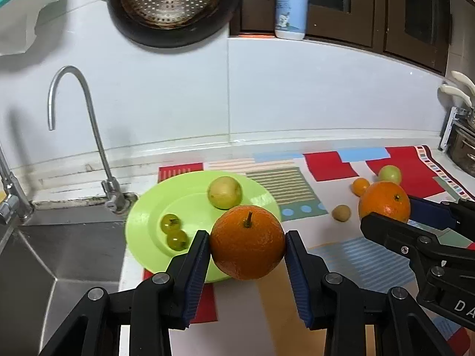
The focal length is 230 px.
Find the true width of the small orange fruit seen at (248, 246). Use inches.
1.5
Find the distance between the green plate seen at (180, 195) and the camera. Use inches.
14.0
Please compare the small orange fruit seen at (248, 246) and the green apple seen at (389, 173) and say which is nearer to the camera.
small orange fruit
